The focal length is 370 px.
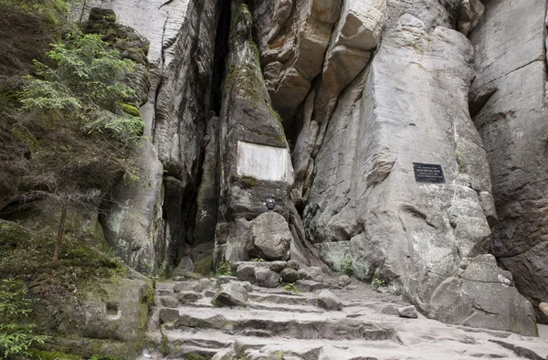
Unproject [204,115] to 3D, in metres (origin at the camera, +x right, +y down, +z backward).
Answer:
(-3.00, -2.76, -15.75)

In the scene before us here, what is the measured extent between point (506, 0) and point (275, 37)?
8.92 metres

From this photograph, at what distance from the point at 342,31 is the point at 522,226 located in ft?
26.7

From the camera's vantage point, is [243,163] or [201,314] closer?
[201,314]

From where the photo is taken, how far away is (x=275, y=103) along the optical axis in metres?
15.6

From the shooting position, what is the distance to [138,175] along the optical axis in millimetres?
7898

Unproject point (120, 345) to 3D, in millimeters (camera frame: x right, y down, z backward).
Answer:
(-1660, 1788, -3959)

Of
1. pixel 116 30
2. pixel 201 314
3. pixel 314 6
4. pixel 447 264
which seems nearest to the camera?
pixel 201 314

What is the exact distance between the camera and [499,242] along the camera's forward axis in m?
11.5

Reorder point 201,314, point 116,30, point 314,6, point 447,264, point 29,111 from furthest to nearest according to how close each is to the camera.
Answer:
point 314,6 > point 116,30 > point 447,264 > point 29,111 > point 201,314

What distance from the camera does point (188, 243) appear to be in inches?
525

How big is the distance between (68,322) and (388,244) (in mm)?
6889

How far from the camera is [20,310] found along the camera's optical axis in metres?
3.74

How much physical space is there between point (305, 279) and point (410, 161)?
4139mm

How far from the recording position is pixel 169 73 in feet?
37.6

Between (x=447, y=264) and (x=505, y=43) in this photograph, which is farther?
(x=505, y=43)

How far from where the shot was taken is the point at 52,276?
167 inches

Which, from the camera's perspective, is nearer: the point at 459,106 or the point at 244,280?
the point at 244,280

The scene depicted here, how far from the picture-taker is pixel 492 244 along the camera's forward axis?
1146cm

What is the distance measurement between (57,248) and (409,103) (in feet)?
31.9

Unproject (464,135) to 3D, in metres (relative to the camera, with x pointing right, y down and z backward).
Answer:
(5.62, -1.31, -10.84)

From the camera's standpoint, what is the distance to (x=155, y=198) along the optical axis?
8.26 m

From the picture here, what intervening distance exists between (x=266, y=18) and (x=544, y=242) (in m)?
13.1
